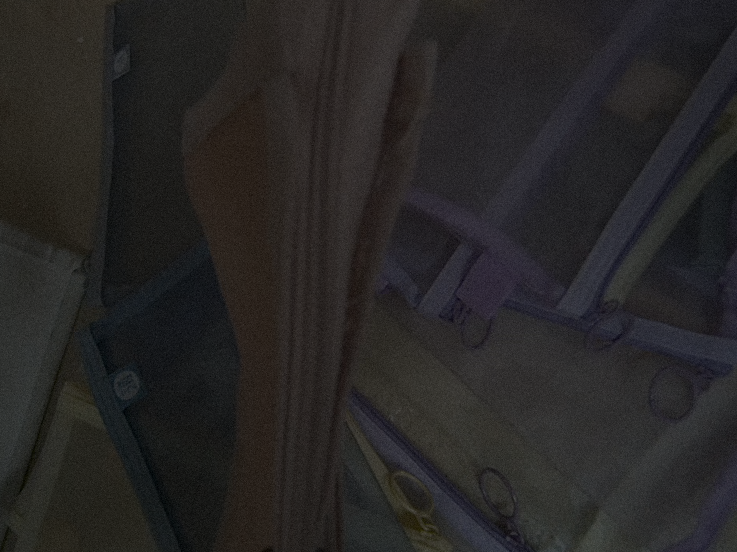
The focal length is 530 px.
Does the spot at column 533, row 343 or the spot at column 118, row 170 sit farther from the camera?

The farther one is the spot at column 118, row 170.

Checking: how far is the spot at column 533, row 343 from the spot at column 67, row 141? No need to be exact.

Best guess: 338 mm.

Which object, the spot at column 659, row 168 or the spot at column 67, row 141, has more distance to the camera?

The spot at column 67, row 141 is more distant.

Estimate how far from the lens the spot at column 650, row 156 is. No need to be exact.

About 262 mm from the camera.

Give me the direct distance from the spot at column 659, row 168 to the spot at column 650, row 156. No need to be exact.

The distance is about 8 mm.

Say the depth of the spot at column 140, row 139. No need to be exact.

About 350 mm.

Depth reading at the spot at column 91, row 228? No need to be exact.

Roughly 343 mm from the viewpoint.

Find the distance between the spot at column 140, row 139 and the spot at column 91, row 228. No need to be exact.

That's roughly 67 mm.

